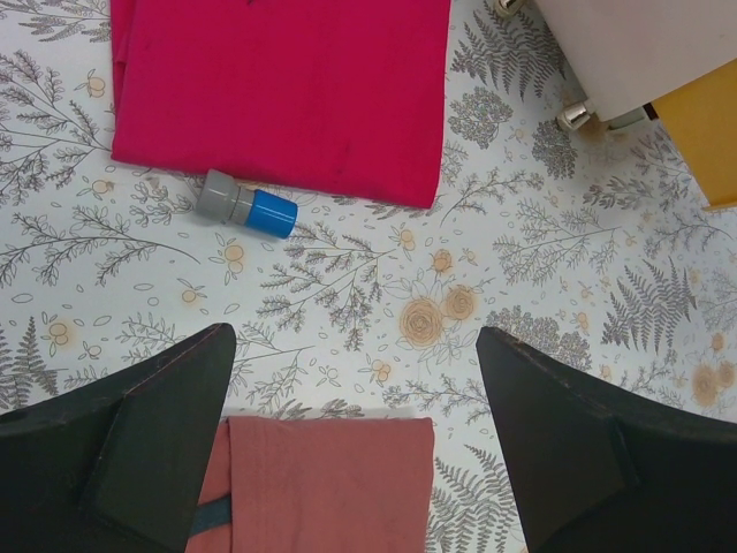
- How far laterally do the gripper fingers have to travel to be aligned with the red cloth seen at (316, 95)?
- Left: 3.2 cm.
- Relative to the gripper, how far over to the left or right is the blue pen cap seen at (272, 216)?
- Left: 5.9 cm.
- What's the along-axis gap between the gripper tips and the red cloth seen at (316, 95)?
- 23.8 cm.
